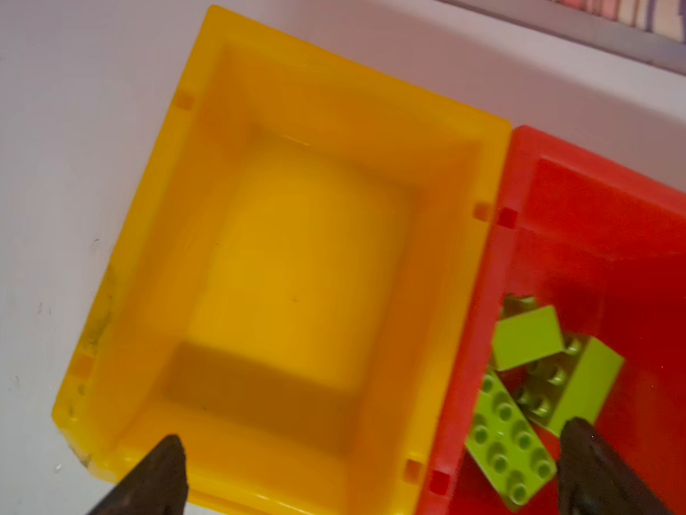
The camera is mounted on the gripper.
Query: Is the strip of image to the left of the lime green lego at (504, 445) narrower than the strip to its right?
Result: no
Query: Relative to the red container at (657, 273), is steering to the right a move away from or toward it?
Result: toward
